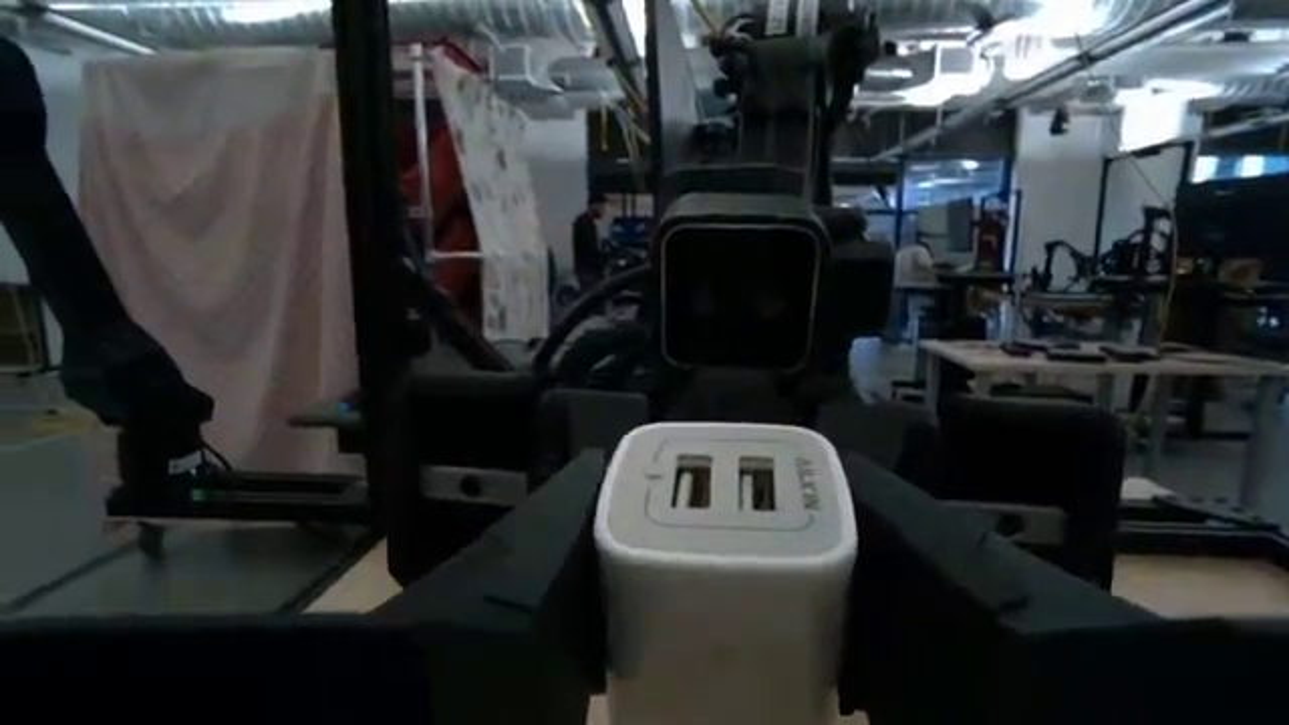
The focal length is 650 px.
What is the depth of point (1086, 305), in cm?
343.6
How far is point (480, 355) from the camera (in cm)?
54.6
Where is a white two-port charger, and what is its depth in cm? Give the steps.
Position in the image: (722, 514)
Opposite edges: (603, 573), (850, 573)
Apparent size = 850 − 603 = 247 px
Real size ≈ 2.7 cm
Distance = focal length × real size ÷ apparent size = 650 × 2.7 ÷ 247 = 7.1 cm
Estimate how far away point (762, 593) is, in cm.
7.1
